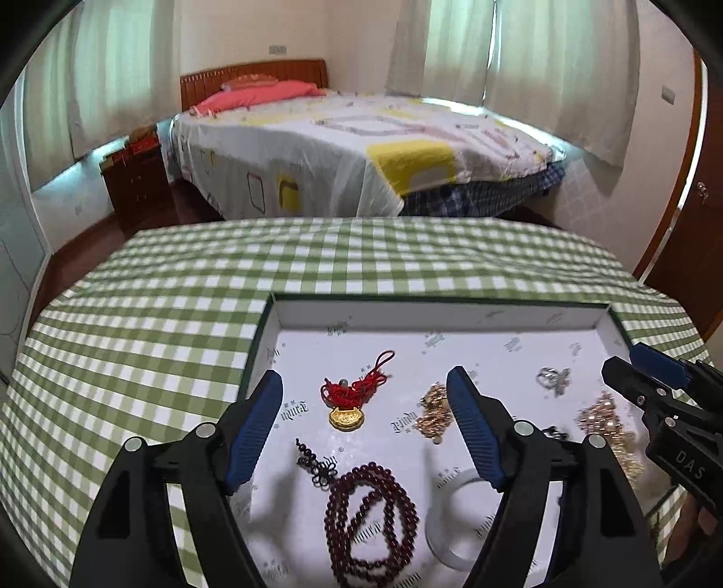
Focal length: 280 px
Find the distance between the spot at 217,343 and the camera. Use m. Approx. 0.205 m.
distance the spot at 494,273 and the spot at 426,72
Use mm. Approx. 1832 mm.
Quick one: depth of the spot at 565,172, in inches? Approx. 45.4 in.
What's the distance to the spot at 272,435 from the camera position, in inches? Approx. 6.2 in.
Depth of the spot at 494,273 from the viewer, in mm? Approx. 266 mm.
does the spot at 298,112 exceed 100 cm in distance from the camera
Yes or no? No.
